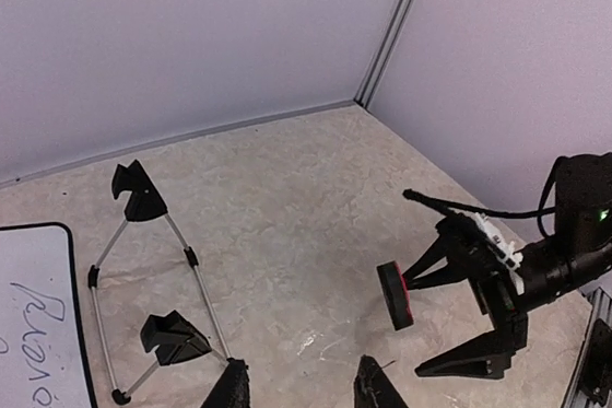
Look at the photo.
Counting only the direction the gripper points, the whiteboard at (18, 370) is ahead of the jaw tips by 4.1 in.
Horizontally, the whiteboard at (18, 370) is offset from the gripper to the left.
